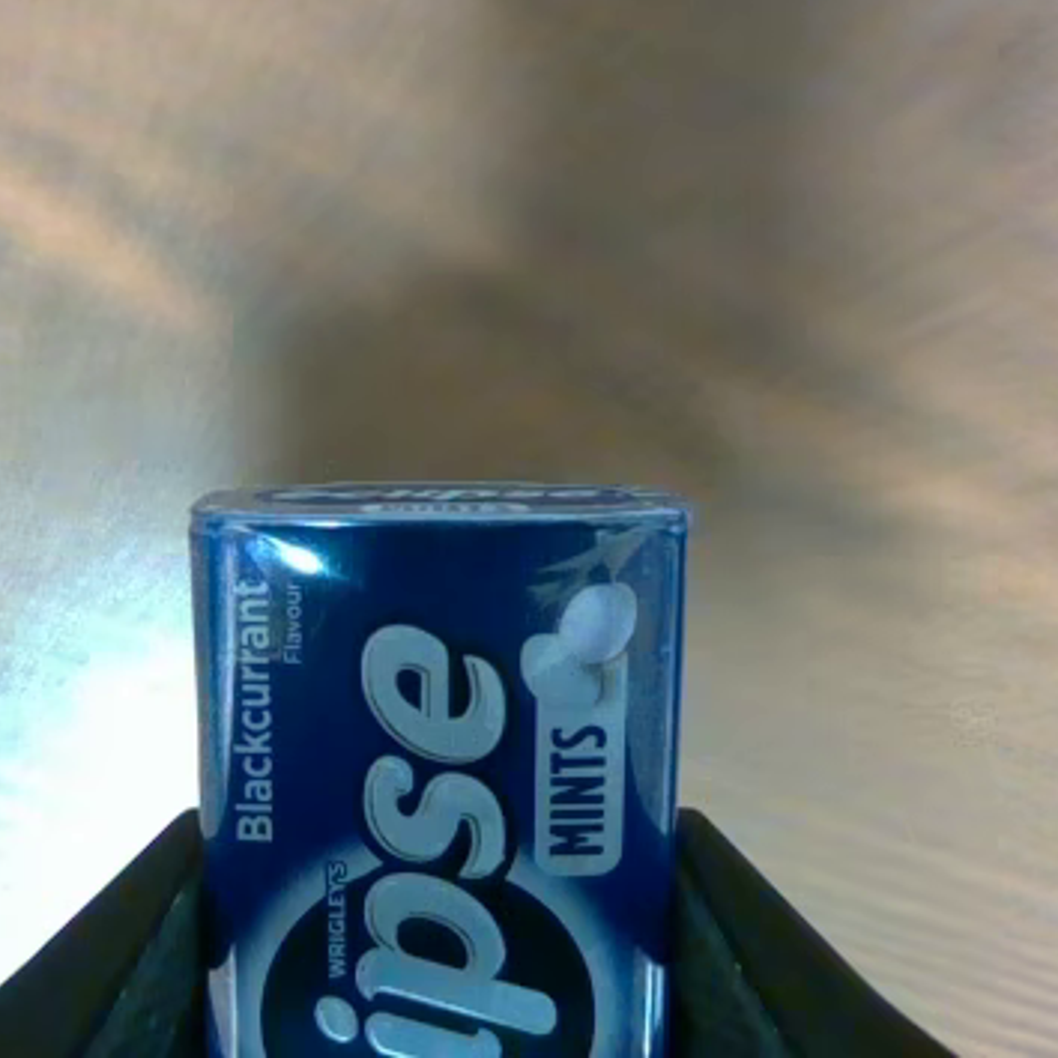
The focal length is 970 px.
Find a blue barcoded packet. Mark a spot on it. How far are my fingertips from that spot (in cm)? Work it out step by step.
Where the fingertips would meet: pixel (422, 864), depth ≈ 9.5 cm
Blue barcoded packet: pixel (440, 620), depth ≈ 7.2 cm
Ahead = object depth - fingertip depth = 7.2 - 9.5 = -2.3 cm
Right of the fingertips ≈ 0.2 cm
Down from the fingertips ≈ -2.6 cm
Straight-line distance = √(ahead² + right² + down²) = √((-2.3)² + 0.2² + (-2.6)²) = 3.5 cm
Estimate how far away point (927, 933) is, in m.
0.154
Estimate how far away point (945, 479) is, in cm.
14.9
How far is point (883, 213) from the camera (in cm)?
14.5
